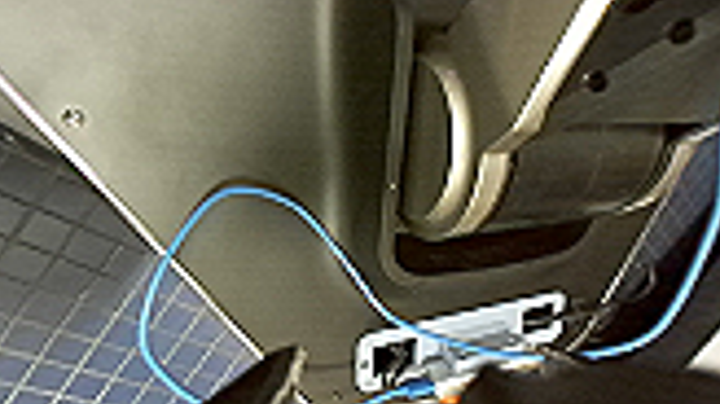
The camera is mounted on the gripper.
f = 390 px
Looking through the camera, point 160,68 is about 22.0 cm away.
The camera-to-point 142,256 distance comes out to 55.2 cm.
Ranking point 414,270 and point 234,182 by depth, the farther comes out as point 414,270.
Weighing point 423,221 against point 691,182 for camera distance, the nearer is point 423,221.
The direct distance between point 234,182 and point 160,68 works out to 7.6 cm.
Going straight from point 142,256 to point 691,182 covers 123.4 cm.
